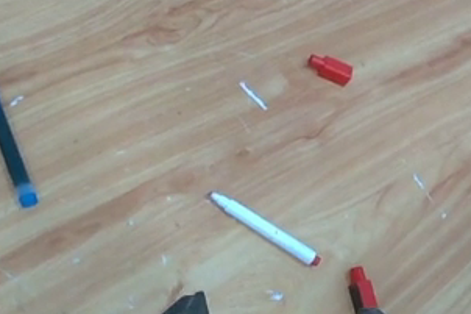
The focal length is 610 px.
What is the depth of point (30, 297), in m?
0.326
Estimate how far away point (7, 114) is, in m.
0.353
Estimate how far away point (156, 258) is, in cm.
36.3
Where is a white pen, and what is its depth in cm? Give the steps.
Position in the image: (281, 239)
Opposite edges: (210, 193), (319, 263)
Size in pixels = √((319 - 210)² + (263 - 193)²) = 130 px
Physical size ≈ 8.4 cm
Depth = focal length × physical size / size in pixels = 610 × 8.4 / 130 = 39.4 cm
